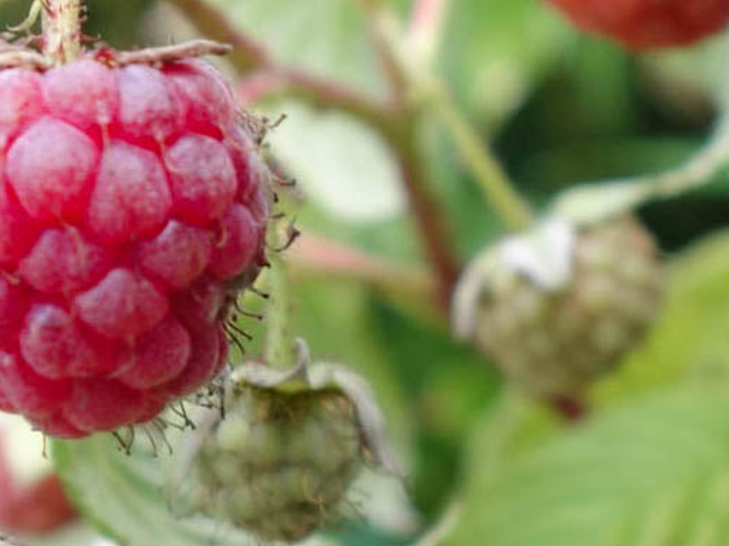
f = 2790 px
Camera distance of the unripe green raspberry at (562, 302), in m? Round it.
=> 0.18m
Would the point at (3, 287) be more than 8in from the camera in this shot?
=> no
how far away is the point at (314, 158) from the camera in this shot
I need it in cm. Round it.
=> 22cm
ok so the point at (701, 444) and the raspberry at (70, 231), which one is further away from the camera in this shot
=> the point at (701, 444)
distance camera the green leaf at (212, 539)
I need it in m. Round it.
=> 0.15m
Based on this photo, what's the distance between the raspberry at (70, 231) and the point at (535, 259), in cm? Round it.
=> 7cm
